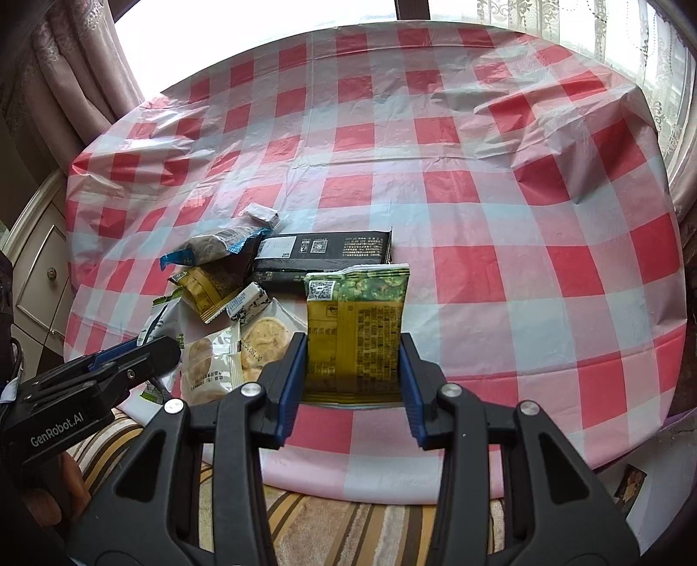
How far from the camera would you say the point at [455, 50] is? Use cm. The camera depth at the point at [455, 50] is 31.2 cm.
Which one is closer to the lens, the point at [511, 355] or the point at [447, 392], in this image? Between the point at [511, 355] and the point at [447, 392], the one that comes first in depth is the point at [447, 392].
Which one is closer up, the point at [445, 238] or the point at [262, 347]? Depth-wise, of the point at [445, 238] and the point at [262, 347], the nearer is the point at [262, 347].
What's the depth to the point at [364, 241]? Use cm. The distance from the camera to the point at [364, 241] comes out to 21.9 cm.
Camera distance of the point at [256, 296]? Use cm. The point at [256, 296] has a depth from the camera of 20.2 cm.
How long would a straight line from the point at [455, 50] to the point at [447, 392] be? Use cm. The point at [455, 50] and the point at [447, 392] are 49.2 cm apart.
